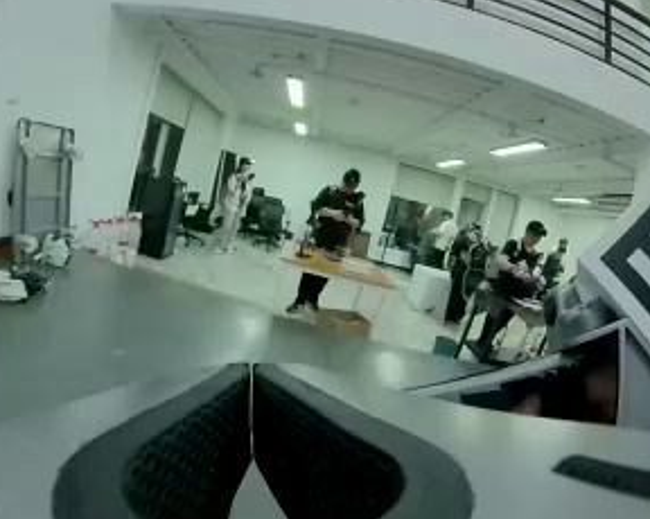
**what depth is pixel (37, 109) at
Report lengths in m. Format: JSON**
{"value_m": 1.79}

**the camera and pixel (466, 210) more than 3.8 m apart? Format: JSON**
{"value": true}

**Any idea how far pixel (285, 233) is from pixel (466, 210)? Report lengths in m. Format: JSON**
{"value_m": 3.45}

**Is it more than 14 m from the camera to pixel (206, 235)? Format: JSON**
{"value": false}

